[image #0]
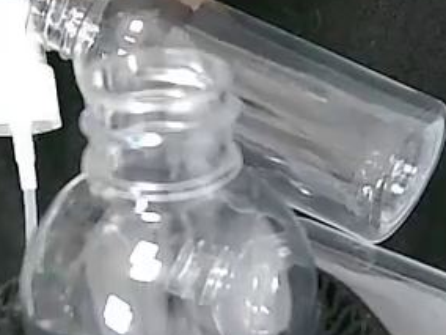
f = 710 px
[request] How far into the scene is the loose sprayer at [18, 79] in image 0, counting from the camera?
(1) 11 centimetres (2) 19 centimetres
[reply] 2
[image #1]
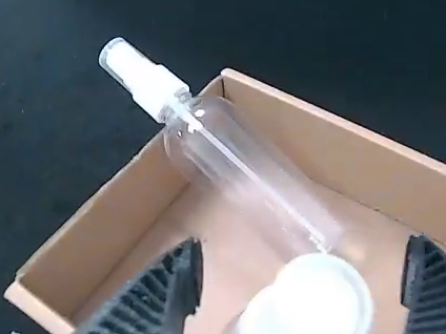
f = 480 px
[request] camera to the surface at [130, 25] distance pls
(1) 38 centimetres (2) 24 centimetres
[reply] 1
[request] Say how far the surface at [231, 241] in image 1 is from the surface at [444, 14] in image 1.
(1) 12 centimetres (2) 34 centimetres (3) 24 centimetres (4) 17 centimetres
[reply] 3
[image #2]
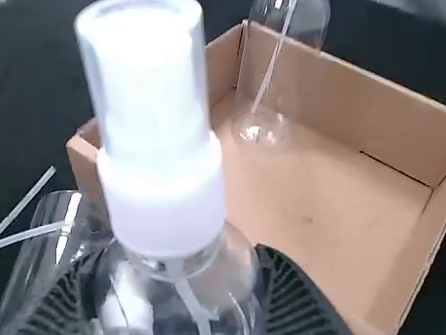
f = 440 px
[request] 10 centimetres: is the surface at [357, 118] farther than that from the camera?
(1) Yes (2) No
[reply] 1
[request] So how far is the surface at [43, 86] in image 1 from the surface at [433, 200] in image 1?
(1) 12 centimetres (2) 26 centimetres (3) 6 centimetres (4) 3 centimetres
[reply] 2
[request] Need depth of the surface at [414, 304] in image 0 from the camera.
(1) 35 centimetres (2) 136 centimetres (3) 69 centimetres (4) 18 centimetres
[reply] 4
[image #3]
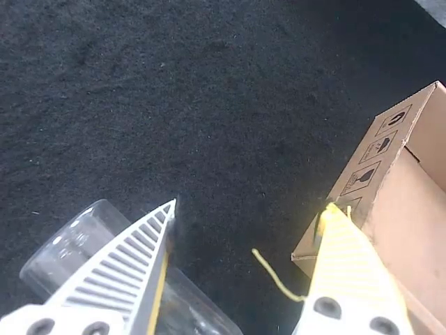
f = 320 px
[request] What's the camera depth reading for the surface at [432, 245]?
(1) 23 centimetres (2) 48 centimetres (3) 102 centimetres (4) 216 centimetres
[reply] 1
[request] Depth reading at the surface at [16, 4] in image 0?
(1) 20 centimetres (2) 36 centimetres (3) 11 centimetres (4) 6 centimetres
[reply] 1
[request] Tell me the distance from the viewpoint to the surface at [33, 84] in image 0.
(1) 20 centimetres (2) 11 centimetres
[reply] 1
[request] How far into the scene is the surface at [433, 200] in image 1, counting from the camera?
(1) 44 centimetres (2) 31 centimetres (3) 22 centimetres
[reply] 3
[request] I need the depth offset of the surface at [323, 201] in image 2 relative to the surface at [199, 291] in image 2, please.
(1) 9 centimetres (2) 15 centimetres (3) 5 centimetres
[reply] 2
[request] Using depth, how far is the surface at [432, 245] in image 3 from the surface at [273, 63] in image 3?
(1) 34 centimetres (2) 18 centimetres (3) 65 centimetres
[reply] 2
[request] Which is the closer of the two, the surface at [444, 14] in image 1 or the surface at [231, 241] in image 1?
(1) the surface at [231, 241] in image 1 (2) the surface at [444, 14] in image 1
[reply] 1
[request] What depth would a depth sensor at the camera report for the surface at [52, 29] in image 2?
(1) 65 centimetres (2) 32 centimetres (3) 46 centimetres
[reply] 2
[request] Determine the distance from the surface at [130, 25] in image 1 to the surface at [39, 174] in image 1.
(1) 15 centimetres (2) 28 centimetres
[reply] 1
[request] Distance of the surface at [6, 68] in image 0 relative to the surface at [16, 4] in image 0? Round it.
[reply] 2 centimetres
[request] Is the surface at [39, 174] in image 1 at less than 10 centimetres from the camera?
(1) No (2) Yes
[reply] 1
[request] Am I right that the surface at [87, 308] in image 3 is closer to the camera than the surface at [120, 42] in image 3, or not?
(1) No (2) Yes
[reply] 2
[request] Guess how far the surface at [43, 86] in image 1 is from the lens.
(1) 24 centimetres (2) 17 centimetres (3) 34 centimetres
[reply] 3
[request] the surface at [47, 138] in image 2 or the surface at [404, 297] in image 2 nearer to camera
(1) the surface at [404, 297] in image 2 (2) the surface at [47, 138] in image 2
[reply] 1
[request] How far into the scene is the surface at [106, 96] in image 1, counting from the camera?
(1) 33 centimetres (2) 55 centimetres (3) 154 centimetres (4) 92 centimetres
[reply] 1
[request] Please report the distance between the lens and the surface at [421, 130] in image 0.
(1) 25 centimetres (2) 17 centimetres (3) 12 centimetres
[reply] 2
